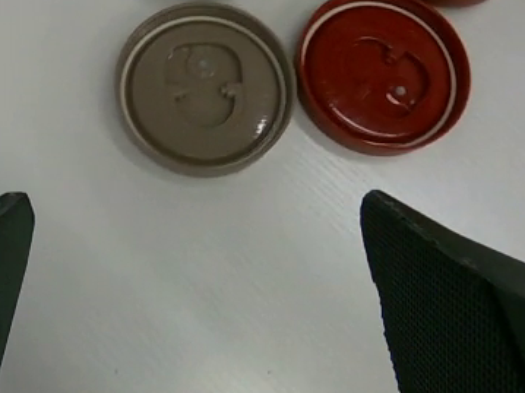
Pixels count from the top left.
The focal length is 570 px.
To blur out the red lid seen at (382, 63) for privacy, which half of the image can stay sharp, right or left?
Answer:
left
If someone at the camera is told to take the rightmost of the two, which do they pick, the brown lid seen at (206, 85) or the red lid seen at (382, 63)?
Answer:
the red lid
